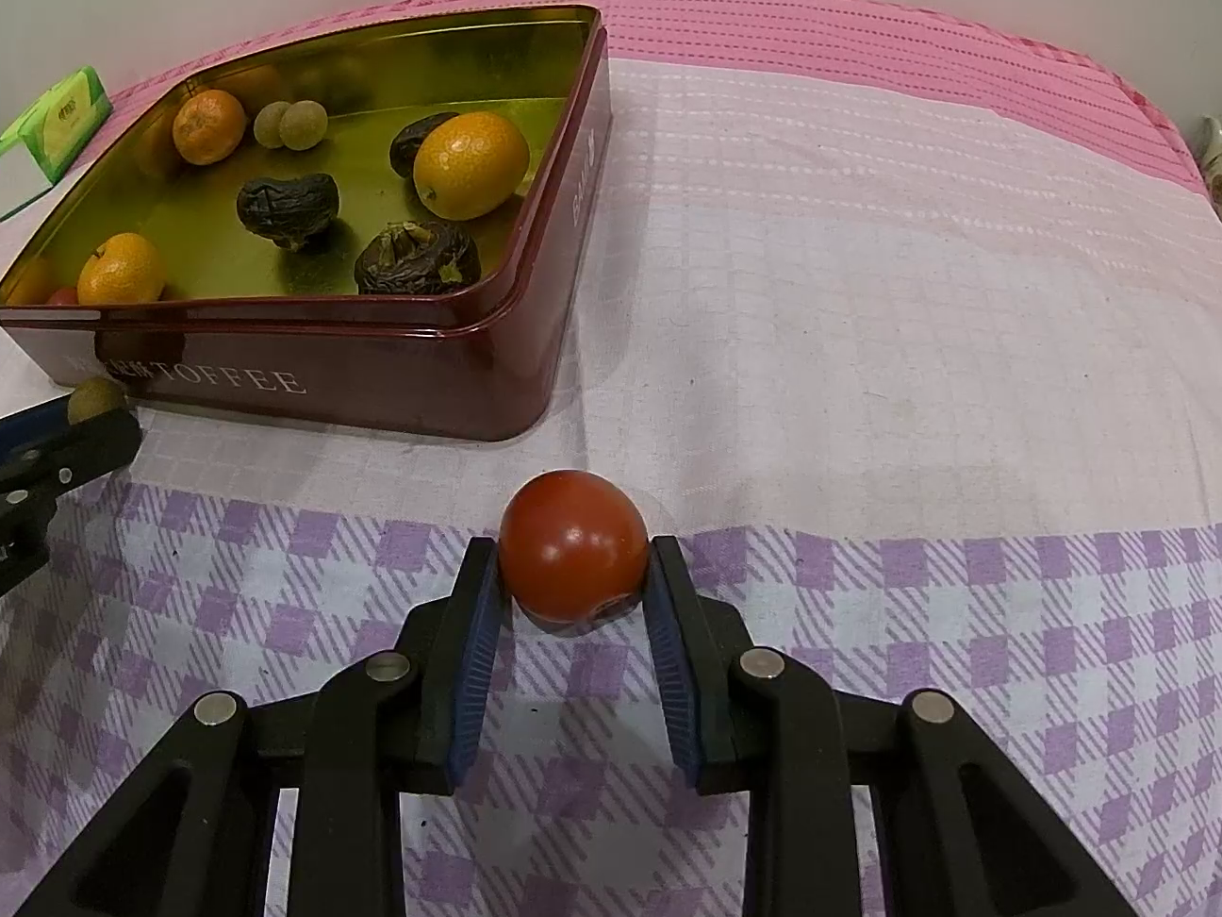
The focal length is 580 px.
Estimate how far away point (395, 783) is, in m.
0.063
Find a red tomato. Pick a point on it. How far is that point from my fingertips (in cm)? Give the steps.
Where the fingertips would meet: pixel (574, 566), depth ≈ 12.9 cm
Red tomato: pixel (572, 557), depth ≈ 10.7 cm
Forward = object depth - fingertip depth = 10.7 - 12.9 = -2.2 cm
Right of the fingertips ≈ -0.1 cm
Down from the fingertips ≈ -0.8 cm
Total distance = sqrt(forward^2 + right^2 + down^2) = sqrt((-2.2)^2 + (-0.1)^2 + (-0.8)^2) = 2.3 cm
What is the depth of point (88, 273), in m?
0.168
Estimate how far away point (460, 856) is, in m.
0.095
